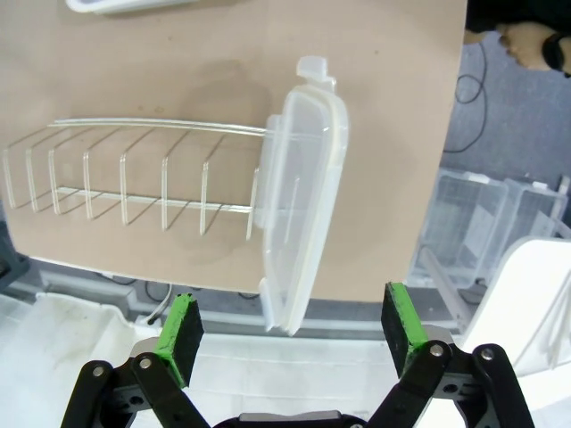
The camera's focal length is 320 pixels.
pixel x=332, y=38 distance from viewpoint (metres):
0.284
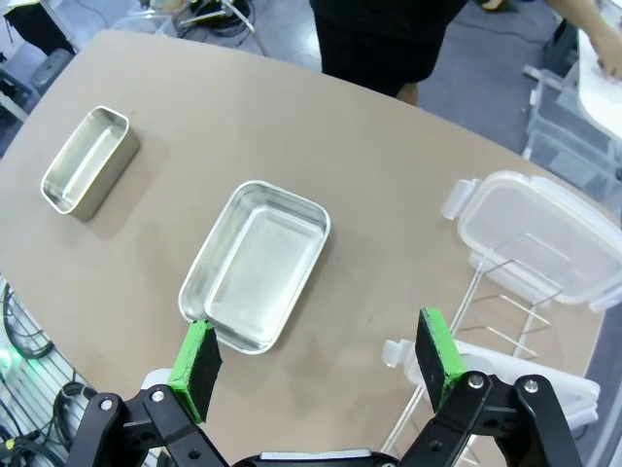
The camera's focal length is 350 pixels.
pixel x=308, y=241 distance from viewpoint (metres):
0.443
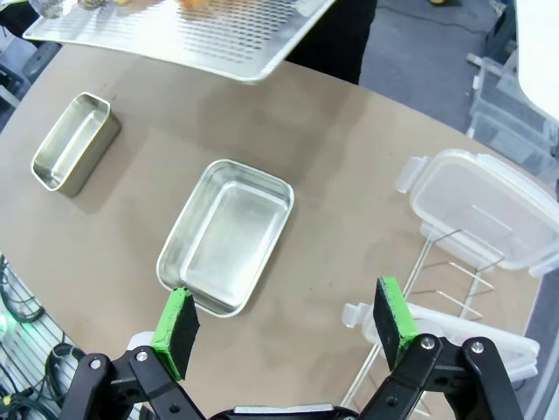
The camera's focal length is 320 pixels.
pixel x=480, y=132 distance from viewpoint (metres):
1.277
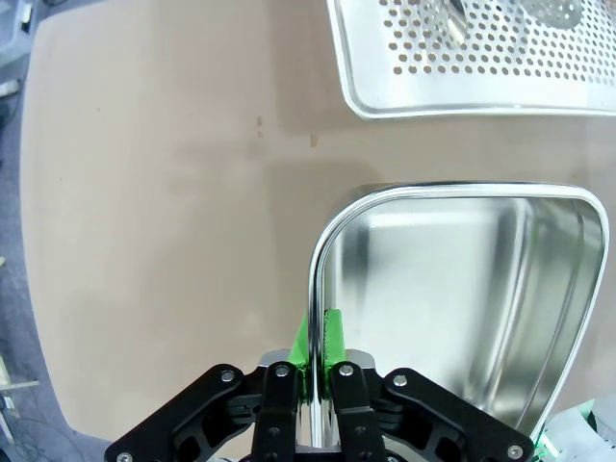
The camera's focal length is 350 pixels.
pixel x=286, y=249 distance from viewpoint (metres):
0.360
